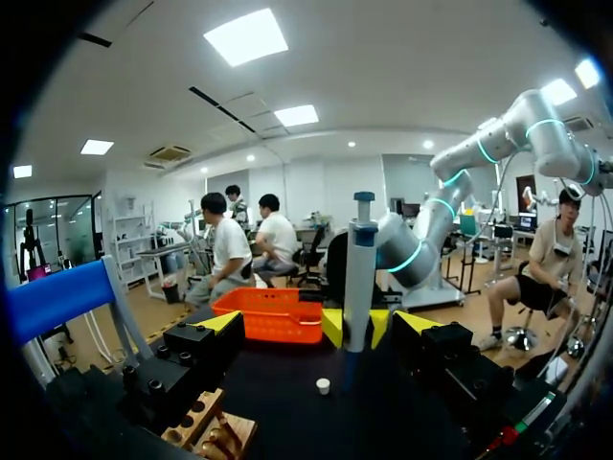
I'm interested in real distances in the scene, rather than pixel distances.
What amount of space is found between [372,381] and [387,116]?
3.634 meters

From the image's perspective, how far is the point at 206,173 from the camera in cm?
505.9

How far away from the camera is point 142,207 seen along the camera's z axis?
3.496m

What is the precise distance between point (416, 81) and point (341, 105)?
1188 millimetres

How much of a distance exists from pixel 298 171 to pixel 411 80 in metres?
3.802

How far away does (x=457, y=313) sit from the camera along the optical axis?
1.608 metres

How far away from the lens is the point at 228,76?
1.490 meters

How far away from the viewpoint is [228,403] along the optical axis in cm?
24.0

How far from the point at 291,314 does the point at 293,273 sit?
67.36 inches

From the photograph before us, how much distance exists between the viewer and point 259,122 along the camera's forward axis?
282.5cm

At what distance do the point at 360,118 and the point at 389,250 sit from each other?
337.4 cm

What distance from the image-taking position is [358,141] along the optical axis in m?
3.918

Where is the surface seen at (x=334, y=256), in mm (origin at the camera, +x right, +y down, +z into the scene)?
(25, 23, 270)

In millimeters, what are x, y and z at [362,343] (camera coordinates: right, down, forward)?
(42, 94, 164)

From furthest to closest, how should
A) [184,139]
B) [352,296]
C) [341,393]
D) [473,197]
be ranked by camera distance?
[473,197], [184,139], [341,393], [352,296]

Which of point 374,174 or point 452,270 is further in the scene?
point 374,174

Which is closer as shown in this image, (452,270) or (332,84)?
(332,84)

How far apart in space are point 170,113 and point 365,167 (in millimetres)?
4551

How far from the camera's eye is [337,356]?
38.4 centimetres

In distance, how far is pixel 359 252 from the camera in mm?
156

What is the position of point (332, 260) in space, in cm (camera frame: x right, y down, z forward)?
(2.3, 2.8, 27.2)

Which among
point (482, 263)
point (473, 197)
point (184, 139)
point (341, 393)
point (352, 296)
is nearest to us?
point (352, 296)

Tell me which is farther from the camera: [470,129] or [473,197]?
[473,197]
